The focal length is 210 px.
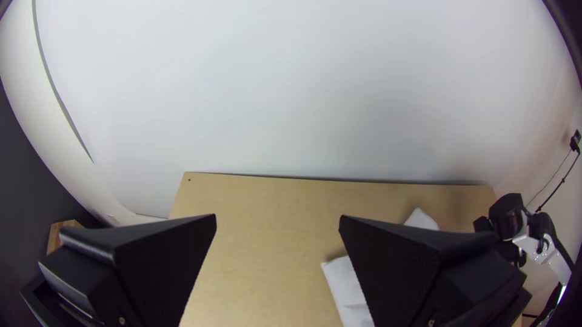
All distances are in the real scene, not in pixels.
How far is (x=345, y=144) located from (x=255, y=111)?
22.6 cm

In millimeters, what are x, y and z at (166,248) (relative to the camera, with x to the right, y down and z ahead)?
(-38, 29, 61)

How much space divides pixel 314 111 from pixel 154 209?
730 mm

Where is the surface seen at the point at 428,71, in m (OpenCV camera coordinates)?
(0.313, -0.196, 0.318)

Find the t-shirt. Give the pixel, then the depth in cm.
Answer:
(347,288), 35.6 cm

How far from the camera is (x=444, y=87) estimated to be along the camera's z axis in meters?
0.34

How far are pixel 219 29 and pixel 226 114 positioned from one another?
17.8 centimetres

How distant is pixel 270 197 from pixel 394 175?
383mm

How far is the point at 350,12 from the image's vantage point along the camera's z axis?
258mm

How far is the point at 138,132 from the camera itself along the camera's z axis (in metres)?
0.44

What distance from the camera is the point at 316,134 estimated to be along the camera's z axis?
460mm

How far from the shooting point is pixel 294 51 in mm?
319

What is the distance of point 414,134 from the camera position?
0.45m

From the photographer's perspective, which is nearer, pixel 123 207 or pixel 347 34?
pixel 347 34

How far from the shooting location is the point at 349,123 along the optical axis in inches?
17.09

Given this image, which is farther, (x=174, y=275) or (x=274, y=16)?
(x=274, y=16)

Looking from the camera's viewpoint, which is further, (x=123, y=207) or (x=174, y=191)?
(x=123, y=207)

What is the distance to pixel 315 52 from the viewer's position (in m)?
0.32
